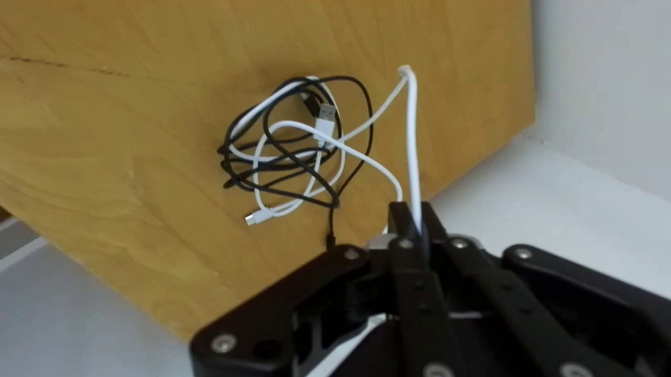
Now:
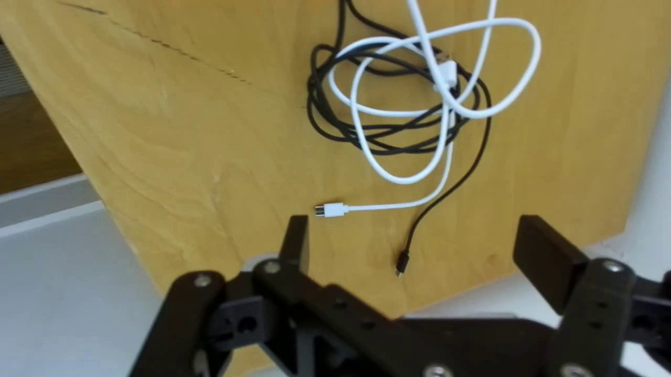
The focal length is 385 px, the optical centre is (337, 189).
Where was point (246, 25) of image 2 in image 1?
[102, 20]
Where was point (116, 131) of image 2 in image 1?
[12, 155]
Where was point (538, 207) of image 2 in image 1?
[450, 118]
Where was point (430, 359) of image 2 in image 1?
on the gripper
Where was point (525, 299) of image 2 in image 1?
[465, 204]
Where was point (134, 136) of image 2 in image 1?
[33, 156]
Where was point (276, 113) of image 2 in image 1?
[165, 97]
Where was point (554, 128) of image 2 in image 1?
[440, 41]
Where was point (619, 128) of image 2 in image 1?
[501, 26]
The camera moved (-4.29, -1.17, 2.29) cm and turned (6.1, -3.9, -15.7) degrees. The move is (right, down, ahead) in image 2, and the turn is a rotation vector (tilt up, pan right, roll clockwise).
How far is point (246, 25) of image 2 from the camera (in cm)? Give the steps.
Same point in image 1: (102, 20)
Lens distortion: small
With the camera's turn undone = (102, 20) rotated by (-6.1, 3.9, 15.7) degrees = (190, 23)
Parallax in x = 190 - 246 = -56 px
Pixels from centre = 190 - 337 = -147 px
Depth = (focal length × move right - pixels from centre × move ahead) / parallax = (385 × (-4.29) - (-147) × 2.29) / (-56) = (-1651.65 - (-336.63)) / (-56) = -1315.02 / (-56) = 23.5 cm
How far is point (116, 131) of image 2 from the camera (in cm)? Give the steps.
Same point in image 1: (12, 155)
Lens distortion: small
With the camera's turn undone = (12, 155) rotated by (-6.1, 3.9, 15.7) degrees = (73, 119)
Parallax in x = 73 - 116 = -43 px
Pixels from centre = 73 - 337 = -264 px
Depth = (focal length × move right - pixels from centre × move ahead) / parallax = (385 × (-4.29) - (-264) × 2.29) / (-43) = (-1651.65 - (-604.56)) / (-43) = -1047.09 / (-43) = 24.4 cm
